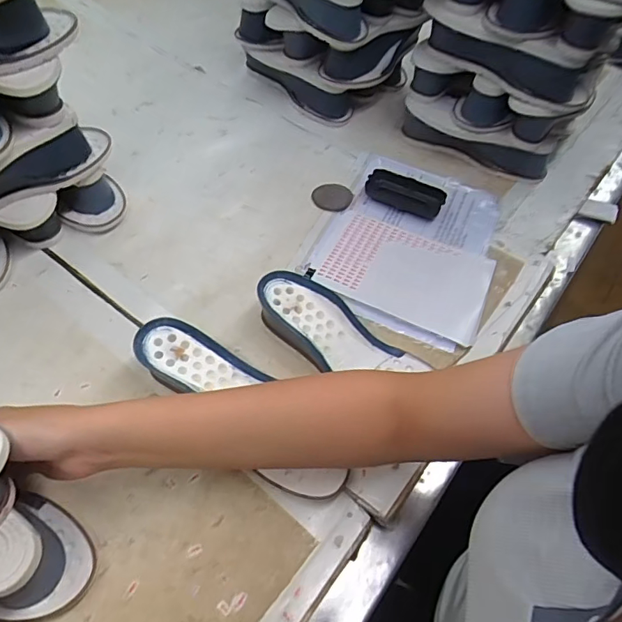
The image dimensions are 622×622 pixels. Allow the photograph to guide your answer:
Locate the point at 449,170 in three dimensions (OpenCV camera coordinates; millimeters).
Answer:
(215, -219, 773)

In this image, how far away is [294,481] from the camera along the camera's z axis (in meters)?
0.45

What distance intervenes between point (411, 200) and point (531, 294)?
0.689 ft

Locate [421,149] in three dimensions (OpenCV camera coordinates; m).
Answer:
(0.180, -0.263, 0.808)

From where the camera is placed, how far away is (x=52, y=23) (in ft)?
1.73

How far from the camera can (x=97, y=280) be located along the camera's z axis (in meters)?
0.59

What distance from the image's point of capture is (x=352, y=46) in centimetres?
73.2

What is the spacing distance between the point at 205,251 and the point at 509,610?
0.49m

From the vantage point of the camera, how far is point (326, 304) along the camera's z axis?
21.21 inches

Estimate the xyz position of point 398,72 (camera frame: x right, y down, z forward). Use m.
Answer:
(0.154, -0.418, 0.871)

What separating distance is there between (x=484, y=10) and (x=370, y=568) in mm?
672

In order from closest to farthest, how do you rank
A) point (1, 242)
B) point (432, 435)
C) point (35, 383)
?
point (432, 435) < point (35, 383) < point (1, 242)

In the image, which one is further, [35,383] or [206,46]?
[206,46]

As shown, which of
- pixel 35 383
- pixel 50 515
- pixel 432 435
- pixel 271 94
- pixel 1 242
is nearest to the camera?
pixel 432 435

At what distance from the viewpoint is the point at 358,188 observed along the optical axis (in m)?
0.73

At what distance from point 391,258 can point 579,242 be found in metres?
0.31

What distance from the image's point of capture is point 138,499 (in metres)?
0.45

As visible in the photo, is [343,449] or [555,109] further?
[555,109]

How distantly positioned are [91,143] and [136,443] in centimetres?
42.7

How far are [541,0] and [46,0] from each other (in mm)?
938

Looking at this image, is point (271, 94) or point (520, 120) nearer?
point (520, 120)

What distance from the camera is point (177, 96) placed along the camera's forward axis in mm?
829

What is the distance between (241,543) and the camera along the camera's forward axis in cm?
43.5
